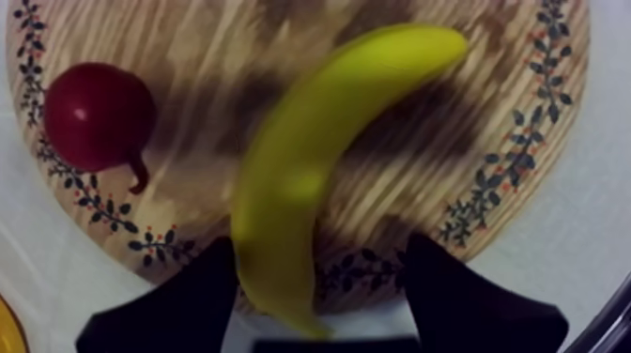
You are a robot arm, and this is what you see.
Looking at the spot at (292,117) and the spot at (338,220), what sits nearer the lens is the spot at (292,117).
Between the small red fruit @ (99,115) and the spot at (520,282), the one lying at greater depth is the spot at (520,282).
The depth of the spot at (398,302) exceeds that of the spot at (382,19) by 3.2 cm.
From where the picture was taken, the spot at (560,61) is about 14.6 cm away.
The spot at (292,117) lies at a distance from the small red fruit @ (99,115) of about 8.1 cm.
